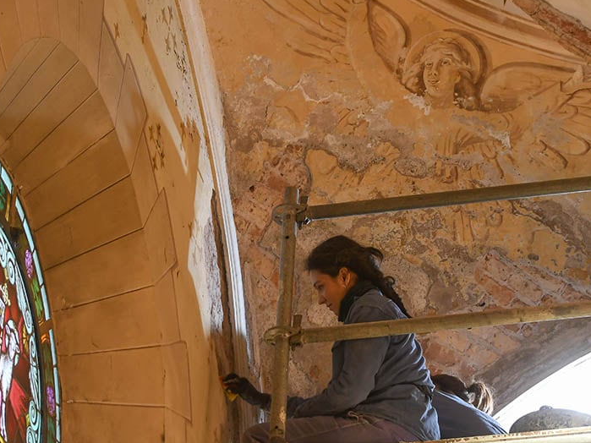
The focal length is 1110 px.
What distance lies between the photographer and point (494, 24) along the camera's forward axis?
22.8 ft

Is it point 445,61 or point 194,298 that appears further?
point 445,61

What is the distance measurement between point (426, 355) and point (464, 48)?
197cm

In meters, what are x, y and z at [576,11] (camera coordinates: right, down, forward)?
(1.79, -1.34, 7.04)

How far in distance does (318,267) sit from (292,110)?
1.67 meters

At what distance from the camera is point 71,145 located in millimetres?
4311

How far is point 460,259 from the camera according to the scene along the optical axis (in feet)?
23.5

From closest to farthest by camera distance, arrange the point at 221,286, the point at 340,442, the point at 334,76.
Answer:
the point at 340,442 < the point at 221,286 < the point at 334,76

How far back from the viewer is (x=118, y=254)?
442 centimetres

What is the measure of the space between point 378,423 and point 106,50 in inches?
74.7

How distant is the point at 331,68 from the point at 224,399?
234 cm

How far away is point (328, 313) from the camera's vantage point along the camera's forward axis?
6963mm

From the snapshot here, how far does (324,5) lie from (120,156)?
260 centimetres

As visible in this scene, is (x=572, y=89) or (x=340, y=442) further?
(x=572, y=89)

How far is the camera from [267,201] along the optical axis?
664cm

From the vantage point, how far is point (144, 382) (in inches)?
173

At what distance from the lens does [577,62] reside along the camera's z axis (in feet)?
23.0

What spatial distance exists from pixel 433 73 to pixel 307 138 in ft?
2.95

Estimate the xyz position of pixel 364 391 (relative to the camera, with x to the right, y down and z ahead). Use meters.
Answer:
(0.30, 0.73, 4.75)

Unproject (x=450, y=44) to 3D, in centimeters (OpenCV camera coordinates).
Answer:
(96, -110, 689)

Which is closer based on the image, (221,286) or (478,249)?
(221,286)

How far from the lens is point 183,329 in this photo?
4666 millimetres

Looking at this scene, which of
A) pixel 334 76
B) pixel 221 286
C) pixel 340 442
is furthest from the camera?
pixel 334 76
